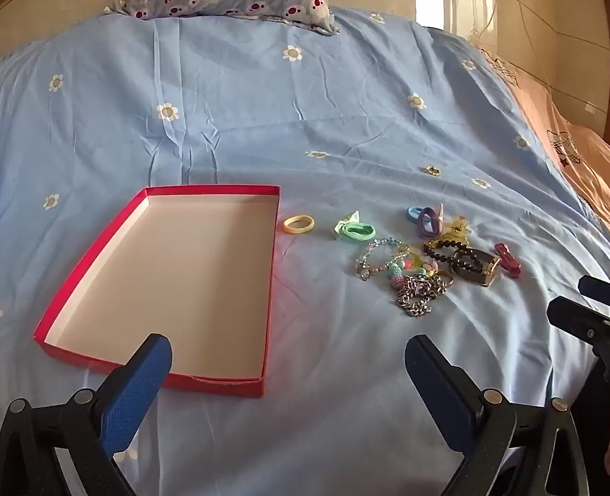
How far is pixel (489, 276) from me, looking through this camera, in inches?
about 10 inches
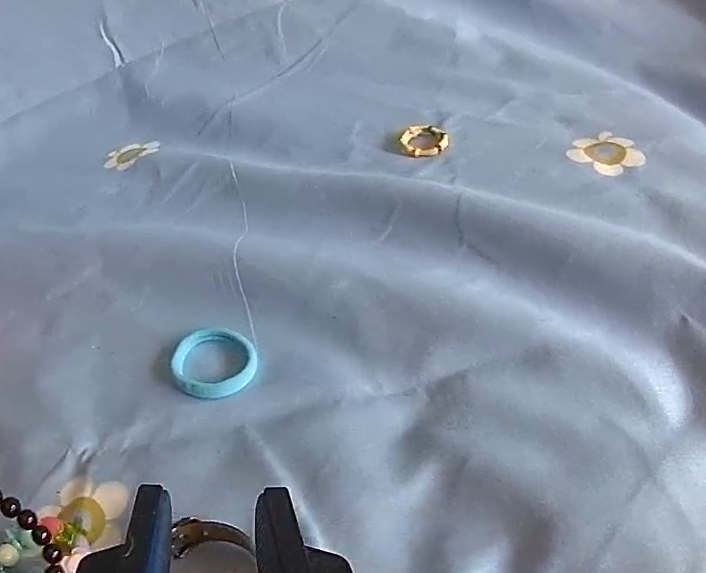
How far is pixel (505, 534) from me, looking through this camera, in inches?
about 6 inches
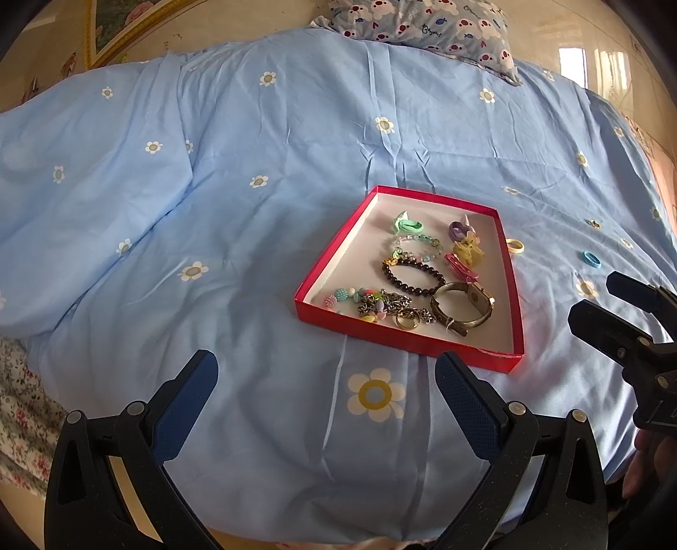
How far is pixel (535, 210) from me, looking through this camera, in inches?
about 15 inches
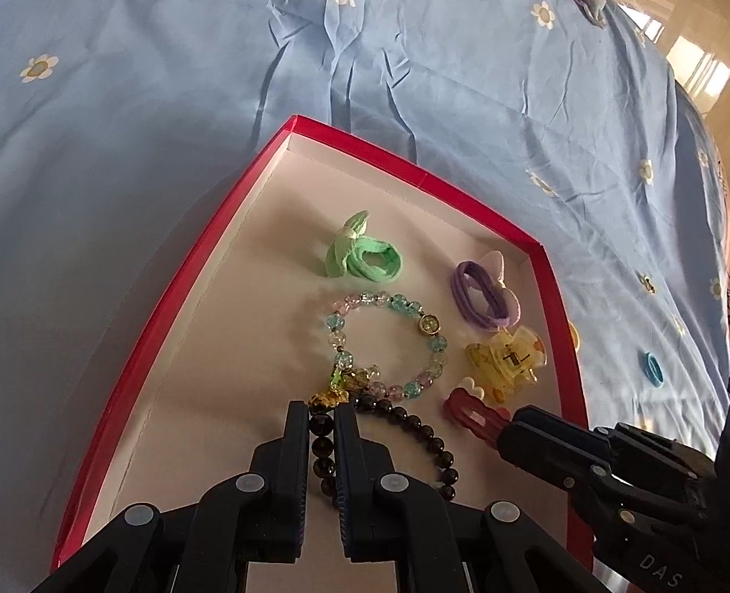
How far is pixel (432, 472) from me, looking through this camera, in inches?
about 6 inches
